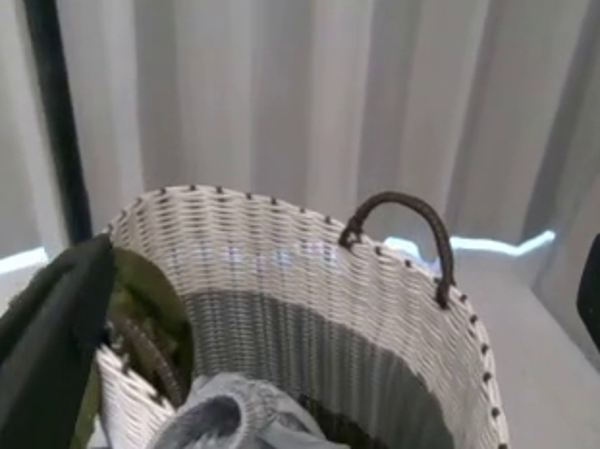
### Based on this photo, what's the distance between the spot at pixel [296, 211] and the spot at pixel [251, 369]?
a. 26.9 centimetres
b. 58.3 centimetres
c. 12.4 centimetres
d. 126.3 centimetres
a

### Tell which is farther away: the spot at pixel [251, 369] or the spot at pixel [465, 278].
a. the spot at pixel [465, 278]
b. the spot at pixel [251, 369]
a

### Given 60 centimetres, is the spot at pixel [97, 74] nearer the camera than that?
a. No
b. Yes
a

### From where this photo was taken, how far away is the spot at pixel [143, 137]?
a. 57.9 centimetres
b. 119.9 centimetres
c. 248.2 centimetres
b

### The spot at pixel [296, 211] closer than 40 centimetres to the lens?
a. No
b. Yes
a

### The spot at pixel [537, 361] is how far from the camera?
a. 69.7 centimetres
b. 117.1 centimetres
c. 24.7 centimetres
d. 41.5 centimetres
b

